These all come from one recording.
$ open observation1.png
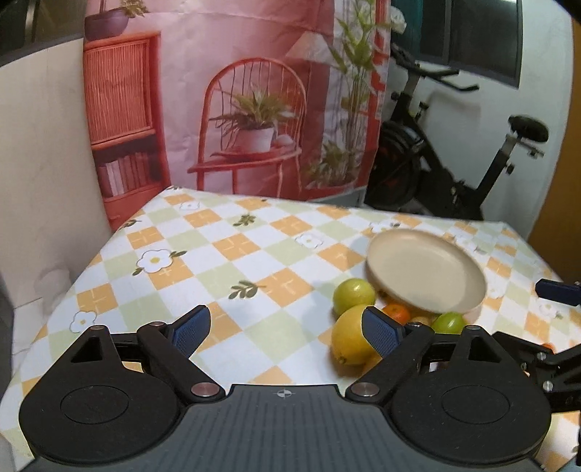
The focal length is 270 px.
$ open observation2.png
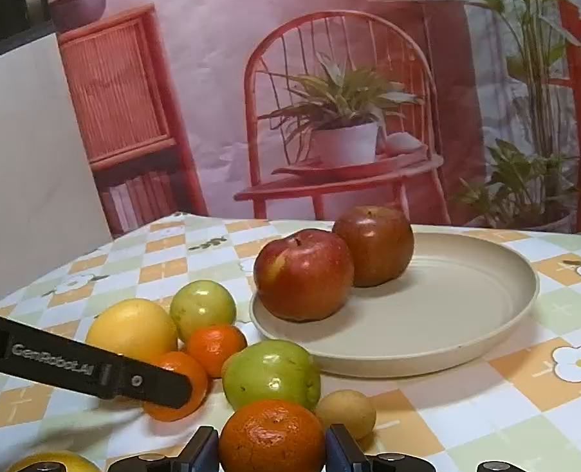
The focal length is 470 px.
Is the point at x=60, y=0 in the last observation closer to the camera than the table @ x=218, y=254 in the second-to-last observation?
no

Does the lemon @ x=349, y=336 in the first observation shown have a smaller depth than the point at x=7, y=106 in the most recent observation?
yes

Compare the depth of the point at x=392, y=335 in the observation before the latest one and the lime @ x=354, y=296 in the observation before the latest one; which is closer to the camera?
point at x=392, y=335 in the observation before the latest one

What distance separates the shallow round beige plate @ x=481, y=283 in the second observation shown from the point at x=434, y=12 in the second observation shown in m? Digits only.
0.816

